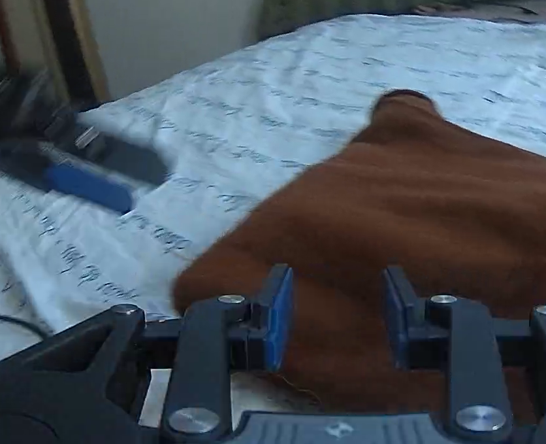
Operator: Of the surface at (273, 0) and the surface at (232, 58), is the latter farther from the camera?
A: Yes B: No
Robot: B
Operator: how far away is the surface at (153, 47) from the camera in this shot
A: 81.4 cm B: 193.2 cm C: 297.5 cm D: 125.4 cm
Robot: D
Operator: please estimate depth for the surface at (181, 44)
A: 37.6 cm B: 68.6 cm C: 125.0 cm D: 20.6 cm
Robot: C
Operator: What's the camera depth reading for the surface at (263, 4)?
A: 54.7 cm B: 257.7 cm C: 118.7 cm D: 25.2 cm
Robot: C
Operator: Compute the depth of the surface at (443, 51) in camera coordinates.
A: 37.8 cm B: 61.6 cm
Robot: B
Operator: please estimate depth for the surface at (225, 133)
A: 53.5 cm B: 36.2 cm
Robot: A
